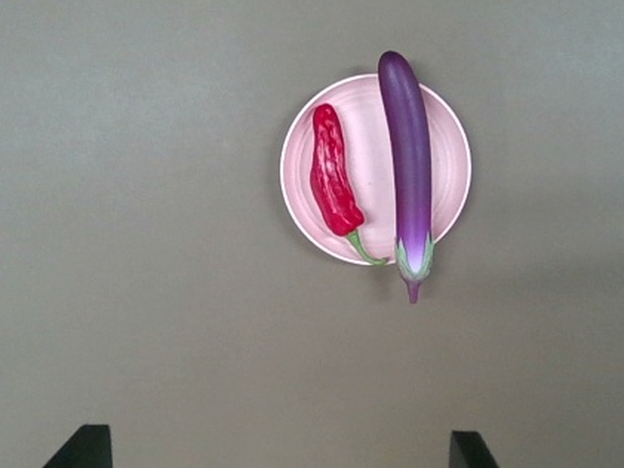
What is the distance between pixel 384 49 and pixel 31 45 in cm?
37.4

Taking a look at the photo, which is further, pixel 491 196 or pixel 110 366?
pixel 110 366

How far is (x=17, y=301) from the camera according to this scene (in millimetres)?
661

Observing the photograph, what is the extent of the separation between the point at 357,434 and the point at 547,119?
1.367 ft

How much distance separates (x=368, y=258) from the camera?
0.620 m

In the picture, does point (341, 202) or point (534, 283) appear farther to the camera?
point (534, 283)

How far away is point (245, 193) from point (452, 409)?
34.8 centimetres

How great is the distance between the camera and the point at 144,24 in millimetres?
608

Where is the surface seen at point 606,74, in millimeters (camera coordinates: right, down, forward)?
(311, -168, 603)

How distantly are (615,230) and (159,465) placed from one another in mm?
598

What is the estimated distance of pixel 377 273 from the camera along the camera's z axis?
0.645m

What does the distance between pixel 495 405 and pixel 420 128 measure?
342 millimetres

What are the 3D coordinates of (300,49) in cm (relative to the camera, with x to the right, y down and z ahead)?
(-1.2, -19.4, 60.8)

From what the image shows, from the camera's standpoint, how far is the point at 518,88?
23.92 inches

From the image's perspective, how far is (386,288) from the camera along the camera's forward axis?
647 mm

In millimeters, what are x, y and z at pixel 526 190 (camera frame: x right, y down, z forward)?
(235, -47, 625)

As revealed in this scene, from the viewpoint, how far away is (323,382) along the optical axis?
2.189 feet

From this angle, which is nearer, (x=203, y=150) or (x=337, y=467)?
(x=203, y=150)

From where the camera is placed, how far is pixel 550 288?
0.641 m

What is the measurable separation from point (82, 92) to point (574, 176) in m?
0.540

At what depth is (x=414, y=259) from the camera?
1.900ft
